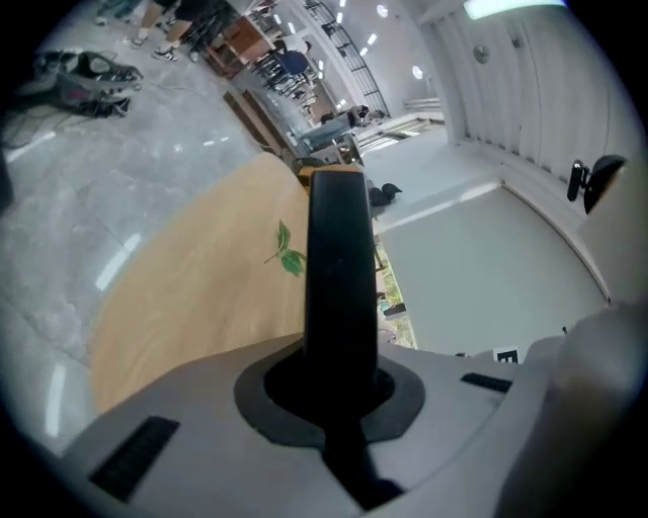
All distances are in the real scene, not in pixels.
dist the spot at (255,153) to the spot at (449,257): 83.0 inches
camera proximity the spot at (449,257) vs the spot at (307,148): the spot at (449,257)
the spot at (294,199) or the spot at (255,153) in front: the spot at (294,199)
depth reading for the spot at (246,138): 49.6 inches
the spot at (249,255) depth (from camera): 11.9 inches
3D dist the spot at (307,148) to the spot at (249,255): 113.2 inches
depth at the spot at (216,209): 10.1 inches
